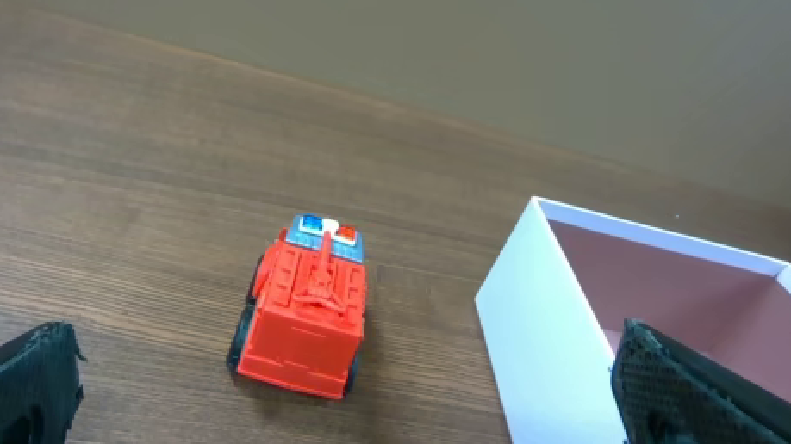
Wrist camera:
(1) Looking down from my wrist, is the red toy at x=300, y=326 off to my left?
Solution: yes
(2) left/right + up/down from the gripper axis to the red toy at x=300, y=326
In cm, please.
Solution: left by 2.1 cm and down by 10.4 cm
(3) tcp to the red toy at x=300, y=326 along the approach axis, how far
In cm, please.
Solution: 11.6 cm
